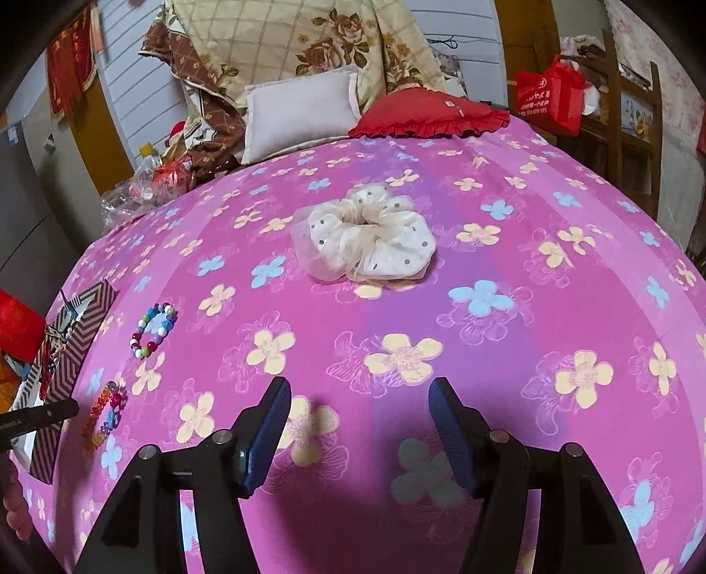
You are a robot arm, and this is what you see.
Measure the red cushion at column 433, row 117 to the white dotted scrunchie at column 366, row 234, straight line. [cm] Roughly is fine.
About 48cm.
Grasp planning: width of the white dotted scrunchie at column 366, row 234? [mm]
Looks like 111mm.
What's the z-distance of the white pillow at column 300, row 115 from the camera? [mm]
688mm, roughly.
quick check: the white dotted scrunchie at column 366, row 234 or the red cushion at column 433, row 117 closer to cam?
That would be the white dotted scrunchie.
